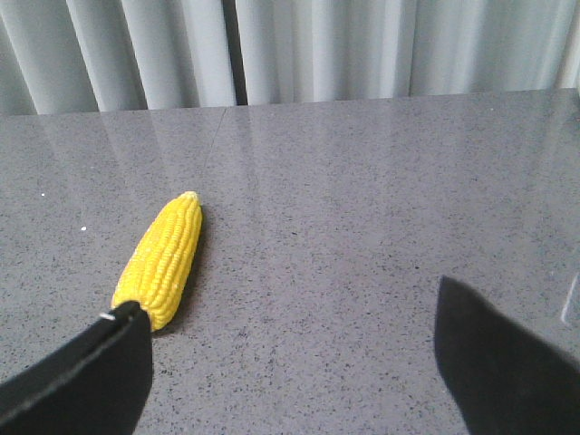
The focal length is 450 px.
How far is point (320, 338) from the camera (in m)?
0.35
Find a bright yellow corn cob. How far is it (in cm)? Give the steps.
Pixel: (154, 276)
Opposite edges: (139, 244), (189, 269)
Span in the image = √((189 - 139)² + (269 - 244)²) = 56 px
True span ≈ 4.8 cm
Depth = focal length · true span / span in the image = 450 · 4.8 / 56 = 38.6 cm
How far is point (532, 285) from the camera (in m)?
0.38
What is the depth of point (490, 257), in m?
0.41
